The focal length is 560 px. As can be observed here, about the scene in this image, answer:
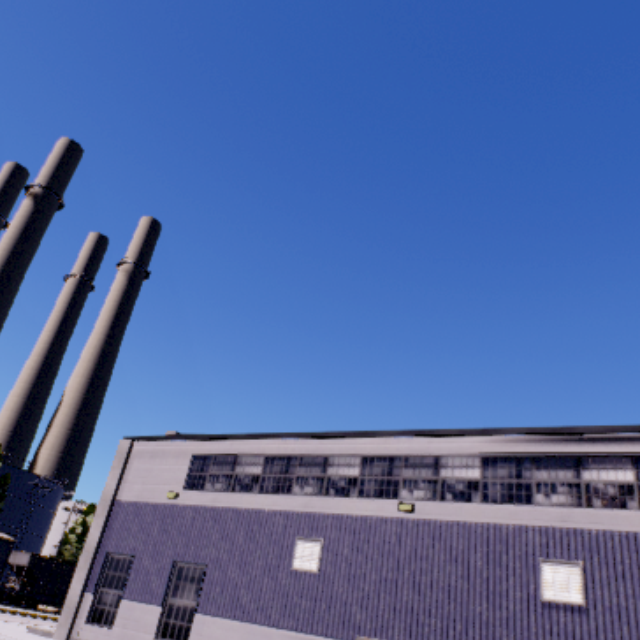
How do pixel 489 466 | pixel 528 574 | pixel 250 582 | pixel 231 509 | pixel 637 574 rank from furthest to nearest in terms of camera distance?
1. pixel 231 509
2. pixel 250 582
3. pixel 489 466
4. pixel 528 574
5. pixel 637 574

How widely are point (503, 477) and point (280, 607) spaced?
309 inches

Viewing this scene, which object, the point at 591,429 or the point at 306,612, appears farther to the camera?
the point at 306,612

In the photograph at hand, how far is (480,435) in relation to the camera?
17097 mm

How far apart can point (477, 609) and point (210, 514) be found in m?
9.75

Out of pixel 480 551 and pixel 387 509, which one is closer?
pixel 480 551

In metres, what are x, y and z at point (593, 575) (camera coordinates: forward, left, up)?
(14.00, -6.65, -6.32)

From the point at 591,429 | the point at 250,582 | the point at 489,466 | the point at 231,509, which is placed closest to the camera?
the point at 591,429

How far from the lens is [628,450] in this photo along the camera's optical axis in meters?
15.1

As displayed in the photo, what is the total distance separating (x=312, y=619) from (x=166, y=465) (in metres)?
8.93

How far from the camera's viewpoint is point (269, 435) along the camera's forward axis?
20611 millimetres

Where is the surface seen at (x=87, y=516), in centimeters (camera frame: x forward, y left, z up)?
(6705, 2854, -2421)

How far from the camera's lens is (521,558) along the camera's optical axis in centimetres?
1490

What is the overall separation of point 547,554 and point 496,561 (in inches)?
51.1

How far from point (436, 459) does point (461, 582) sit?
3573mm

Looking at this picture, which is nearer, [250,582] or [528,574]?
[528,574]

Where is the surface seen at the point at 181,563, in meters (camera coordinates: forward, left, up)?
(19.80, 4.98, -8.80)

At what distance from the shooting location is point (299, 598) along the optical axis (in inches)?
670

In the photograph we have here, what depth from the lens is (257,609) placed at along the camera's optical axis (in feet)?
57.2

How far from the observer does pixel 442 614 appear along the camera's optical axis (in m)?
15.0

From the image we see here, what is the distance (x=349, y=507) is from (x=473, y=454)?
4.24 meters

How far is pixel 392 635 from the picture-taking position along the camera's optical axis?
15.3m

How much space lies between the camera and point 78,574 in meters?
21.3
